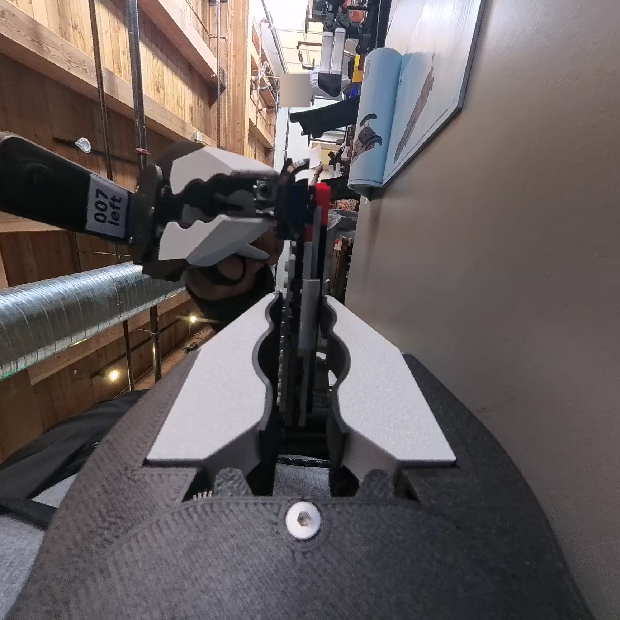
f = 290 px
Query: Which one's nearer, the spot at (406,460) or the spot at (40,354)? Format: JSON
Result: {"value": "spot at (406,460)"}
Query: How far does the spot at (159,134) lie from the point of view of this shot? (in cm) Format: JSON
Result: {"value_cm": 410.2}
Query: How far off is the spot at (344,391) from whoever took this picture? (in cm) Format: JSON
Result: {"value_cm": 8.0}
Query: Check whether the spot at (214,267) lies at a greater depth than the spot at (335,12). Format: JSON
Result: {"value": false}
